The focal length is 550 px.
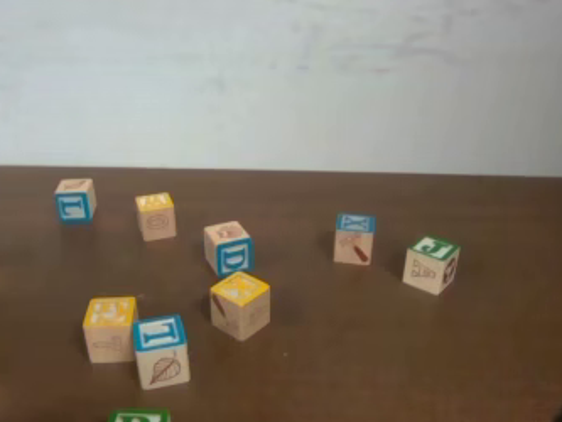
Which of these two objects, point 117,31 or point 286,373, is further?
point 117,31

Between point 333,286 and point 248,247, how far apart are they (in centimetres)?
7.3

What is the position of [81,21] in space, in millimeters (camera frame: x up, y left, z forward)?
(197, 207, 565)

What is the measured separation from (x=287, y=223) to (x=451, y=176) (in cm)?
21.8

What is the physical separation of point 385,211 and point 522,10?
236 millimetres

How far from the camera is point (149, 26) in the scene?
56.6 centimetres

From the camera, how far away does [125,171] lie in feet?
2.070

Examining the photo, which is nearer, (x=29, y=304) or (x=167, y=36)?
(x=29, y=304)

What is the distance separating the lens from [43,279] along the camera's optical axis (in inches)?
16.95

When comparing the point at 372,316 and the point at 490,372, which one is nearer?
the point at 490,372

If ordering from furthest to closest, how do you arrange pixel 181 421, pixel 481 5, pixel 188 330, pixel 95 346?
pixel 481 5 > pixel 188 330 > pixel 95 346 > pixel 181 421

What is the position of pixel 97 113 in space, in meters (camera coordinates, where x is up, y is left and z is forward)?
(0.109, 0.207, 0.611)

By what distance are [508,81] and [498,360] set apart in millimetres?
335

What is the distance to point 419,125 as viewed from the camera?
0.609 metres

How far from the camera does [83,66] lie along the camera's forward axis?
58.7 cm

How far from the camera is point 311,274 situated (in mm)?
445

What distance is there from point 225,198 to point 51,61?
24.2 centimetres

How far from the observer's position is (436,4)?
1.809 feet

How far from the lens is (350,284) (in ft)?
1.423

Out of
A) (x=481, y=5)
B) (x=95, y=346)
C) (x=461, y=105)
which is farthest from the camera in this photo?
(x=461, y=105)

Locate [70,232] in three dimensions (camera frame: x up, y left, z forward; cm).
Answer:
(-2.0, 19.8, 50.2)

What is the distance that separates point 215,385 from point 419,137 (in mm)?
390

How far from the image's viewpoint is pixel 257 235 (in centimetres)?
50.1
